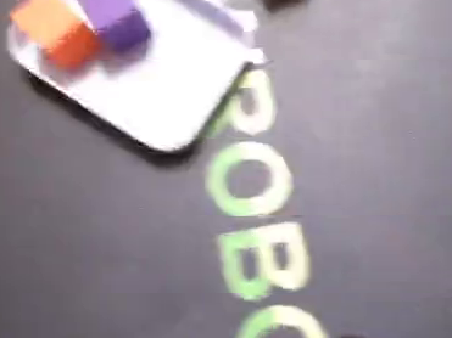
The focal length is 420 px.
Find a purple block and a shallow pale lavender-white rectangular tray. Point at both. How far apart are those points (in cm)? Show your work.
Purple block: at (116, 18), depth ~ 19.8 cm
Shallow pale lavender-white rectangular tray: at (158, 91), depth ~ 21.9 cm
Difference in the image plane ~ 3.3 cm
Depth difference = 21.9 - 19.8 = 2.1 cm
Straight-line distance = sqrt(difference in the image plane**2 + depth difference**2) = sqrt(3.3**2 + 2.1**2) = 3.9 cm
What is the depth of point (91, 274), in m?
0.209
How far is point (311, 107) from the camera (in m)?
0.224
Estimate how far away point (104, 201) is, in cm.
21.2
